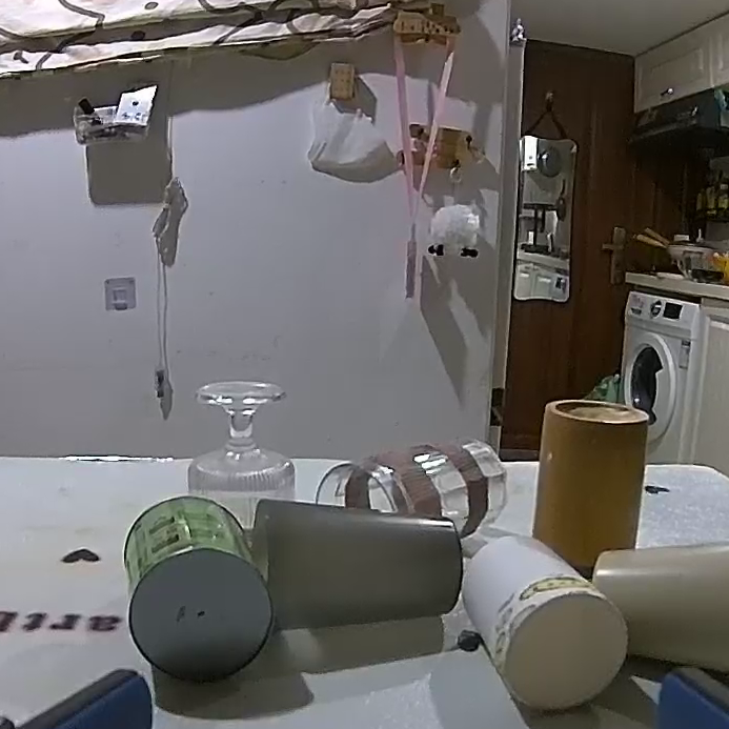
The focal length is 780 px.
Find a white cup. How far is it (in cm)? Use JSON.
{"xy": [554, 636], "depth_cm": 34.4}
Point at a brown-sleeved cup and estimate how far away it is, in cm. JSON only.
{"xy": [590, 485], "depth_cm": 45.5}
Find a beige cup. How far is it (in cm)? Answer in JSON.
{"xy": [695, 604], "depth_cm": 37.0}
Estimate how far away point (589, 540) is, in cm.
46.3
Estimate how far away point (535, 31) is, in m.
2.865
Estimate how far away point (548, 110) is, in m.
3.103
